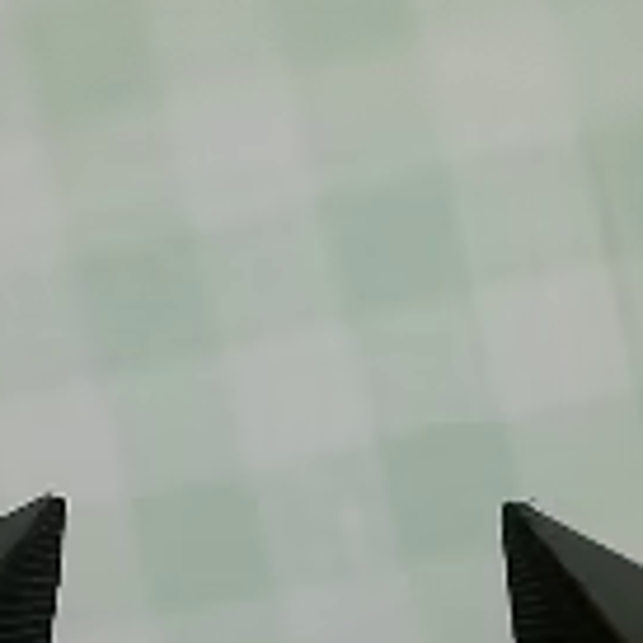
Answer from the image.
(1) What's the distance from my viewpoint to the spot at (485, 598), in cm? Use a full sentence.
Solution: In this image, the depth of the spot at (485, 598) is roughly 33.6 centimeters.
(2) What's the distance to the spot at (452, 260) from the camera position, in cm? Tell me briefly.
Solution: The depth of the spot at (452, 260) is 33.7 centimeters.
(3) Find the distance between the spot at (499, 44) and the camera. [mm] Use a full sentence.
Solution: From where the picture was taken, the spot at (499, 44) is about 338 millimeters away.
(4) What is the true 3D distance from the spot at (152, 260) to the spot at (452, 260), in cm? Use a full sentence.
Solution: The vector from the spot at (152, 260) to the spot at (452, 260) has a length of 9.1 centimeters.
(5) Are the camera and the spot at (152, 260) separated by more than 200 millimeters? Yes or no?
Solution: Yes
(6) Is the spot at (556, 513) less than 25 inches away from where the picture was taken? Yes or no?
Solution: Yes
